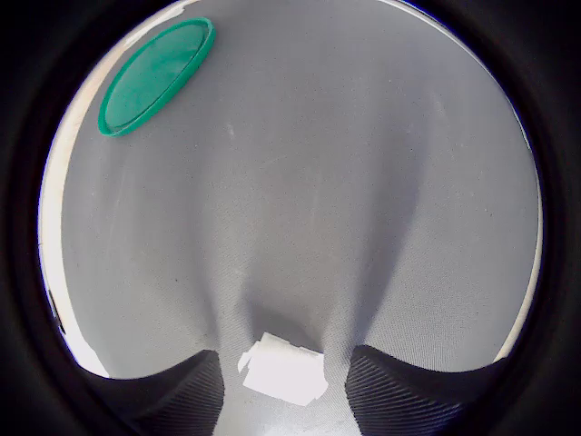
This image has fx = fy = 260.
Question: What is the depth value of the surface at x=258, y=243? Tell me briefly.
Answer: Close to 83 millimeters.

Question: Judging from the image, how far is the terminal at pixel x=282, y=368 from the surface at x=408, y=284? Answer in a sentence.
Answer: I'd say 51 millimeters.

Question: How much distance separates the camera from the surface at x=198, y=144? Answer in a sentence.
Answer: Its depth is about 82 millimeters.

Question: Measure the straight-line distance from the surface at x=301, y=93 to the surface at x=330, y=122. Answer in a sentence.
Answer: That's roughly 15 millimeters.

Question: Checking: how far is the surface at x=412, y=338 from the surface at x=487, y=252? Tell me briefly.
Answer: roughly 51 millimeters

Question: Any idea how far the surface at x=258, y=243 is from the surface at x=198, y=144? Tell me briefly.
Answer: Looks like 41 millimeters.

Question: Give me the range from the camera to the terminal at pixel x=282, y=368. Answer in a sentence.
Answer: I'd say 67 millimeters.

